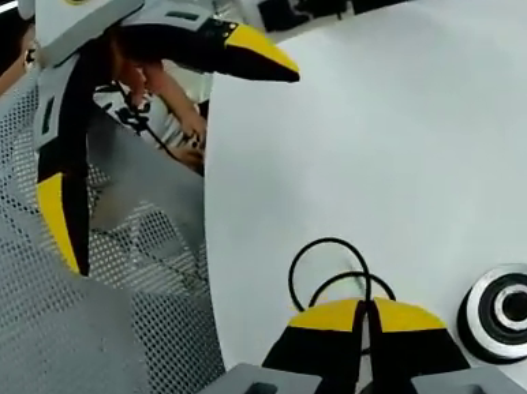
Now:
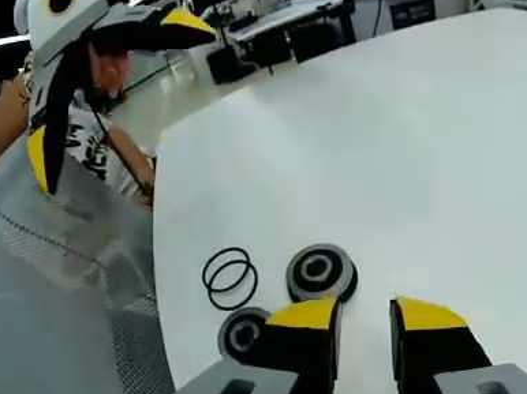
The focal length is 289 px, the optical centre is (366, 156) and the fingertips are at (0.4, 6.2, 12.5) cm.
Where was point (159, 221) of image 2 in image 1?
[210, 185]
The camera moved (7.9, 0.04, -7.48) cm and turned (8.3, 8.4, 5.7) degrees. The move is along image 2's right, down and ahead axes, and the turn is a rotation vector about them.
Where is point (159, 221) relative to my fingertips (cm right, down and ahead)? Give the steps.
In image 1: (210, 185)
Lens distortion: too large to triangulate
Depth by eye ≈ 24.7 cm
Right of the camera ≈ -22.3 cm
Down from the camera ≈ 7.0 cm
Offset = (right, down, depth) − fingertips = (-22.3, 7.0, 24.7) − (0.4, 6.2, 12.5) = (-22.7, 0.8, 12.2) cm
Between the fingers? no
